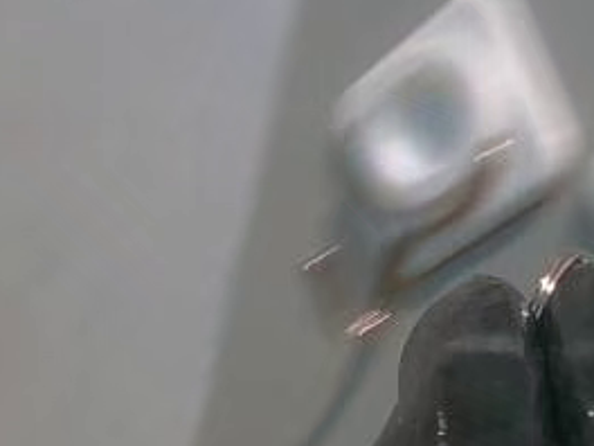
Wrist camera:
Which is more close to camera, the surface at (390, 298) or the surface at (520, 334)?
The surface at (520, 334).
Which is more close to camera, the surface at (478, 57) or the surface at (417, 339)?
The surface at (417, 339).
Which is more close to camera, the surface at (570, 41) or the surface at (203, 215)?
The surface at (570, 41).
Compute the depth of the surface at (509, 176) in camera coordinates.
Approx. 0.147 meters.
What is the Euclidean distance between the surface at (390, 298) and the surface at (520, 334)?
Approx. 0.097 meters.
